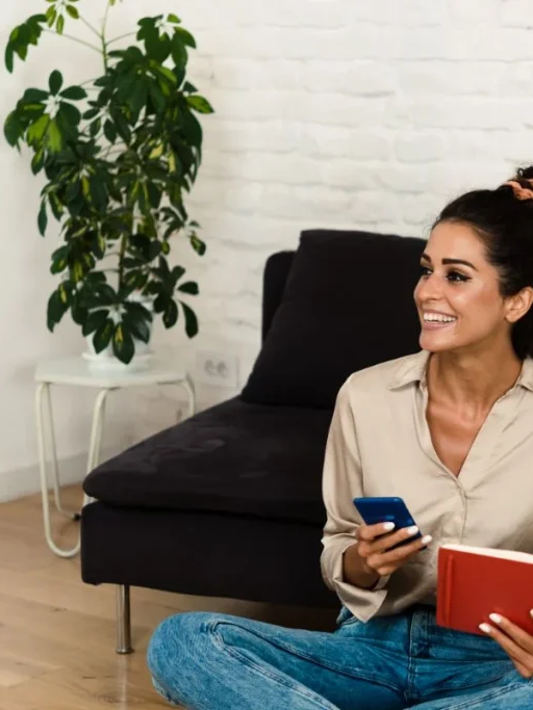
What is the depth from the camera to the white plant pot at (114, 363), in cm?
345.1
